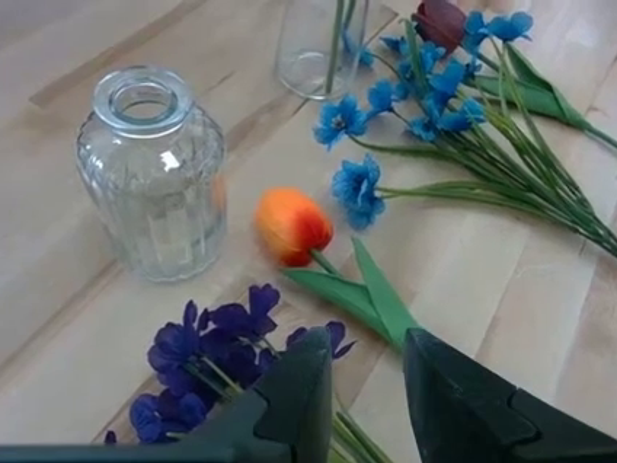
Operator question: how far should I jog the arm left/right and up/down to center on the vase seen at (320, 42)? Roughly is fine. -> Left by 16 mm / up by 94 mm
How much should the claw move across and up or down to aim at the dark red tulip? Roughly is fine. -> Right by 71 mm / up by 105 mm
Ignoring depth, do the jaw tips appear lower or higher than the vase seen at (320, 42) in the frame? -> Lower
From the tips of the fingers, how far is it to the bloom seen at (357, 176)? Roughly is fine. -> 175 mm
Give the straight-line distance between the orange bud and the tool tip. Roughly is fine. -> 143 mm
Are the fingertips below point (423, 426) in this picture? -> No
